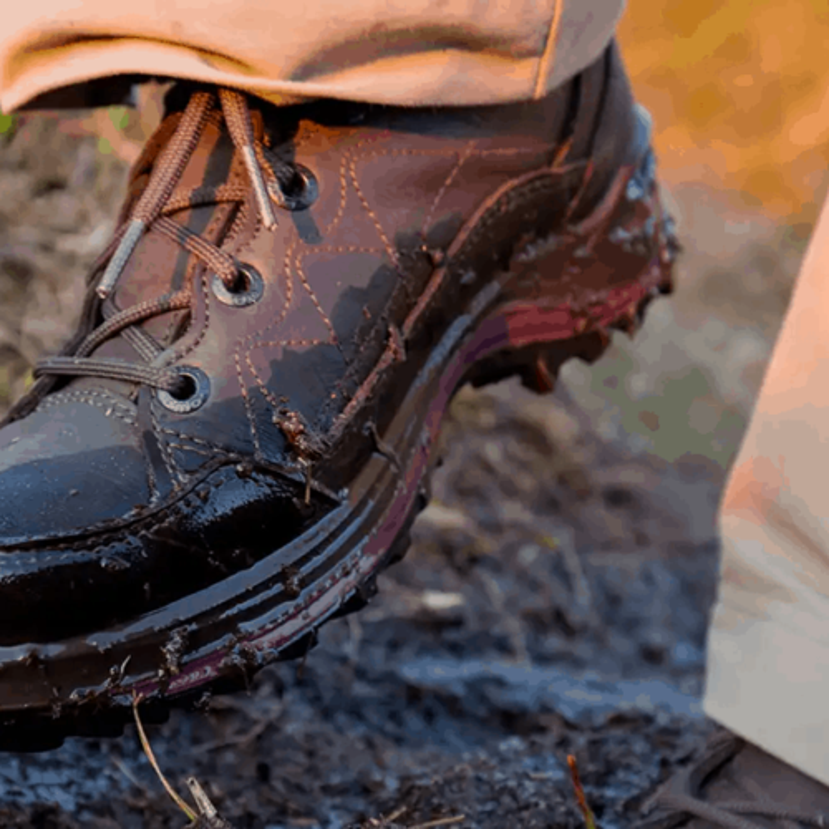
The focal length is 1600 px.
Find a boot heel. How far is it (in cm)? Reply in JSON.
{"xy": [584, 284], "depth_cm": 59.4}
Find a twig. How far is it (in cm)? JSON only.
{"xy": [156, 766], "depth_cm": 43.9}
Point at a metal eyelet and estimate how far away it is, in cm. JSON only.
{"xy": [189, 393], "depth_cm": 47.3}
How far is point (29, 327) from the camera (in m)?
0.766
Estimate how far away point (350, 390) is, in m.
0.497
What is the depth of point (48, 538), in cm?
43.8
